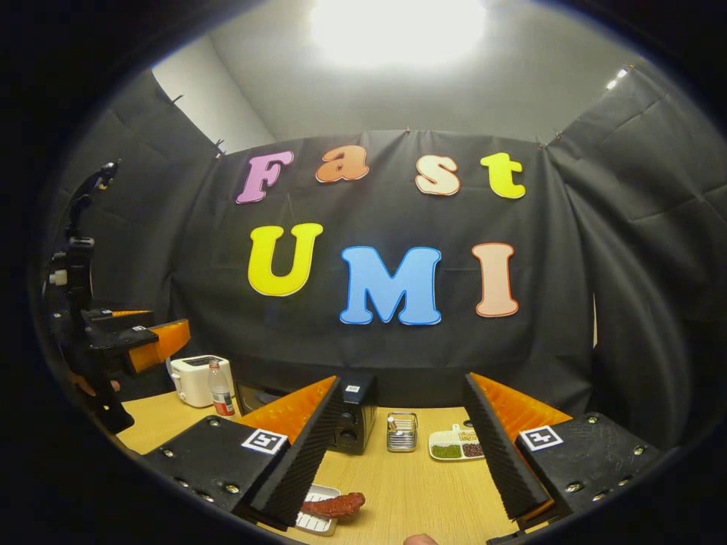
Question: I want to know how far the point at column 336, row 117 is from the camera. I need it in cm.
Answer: Around 192.8 cm.

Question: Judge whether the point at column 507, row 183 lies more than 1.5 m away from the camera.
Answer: no

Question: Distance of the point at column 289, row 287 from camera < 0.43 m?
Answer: no

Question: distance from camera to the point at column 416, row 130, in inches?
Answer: The depth is 39.5 in.

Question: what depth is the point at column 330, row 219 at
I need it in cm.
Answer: It's 91.7 cm away.

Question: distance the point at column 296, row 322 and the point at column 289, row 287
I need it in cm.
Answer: That's roughly 14.6 cm.

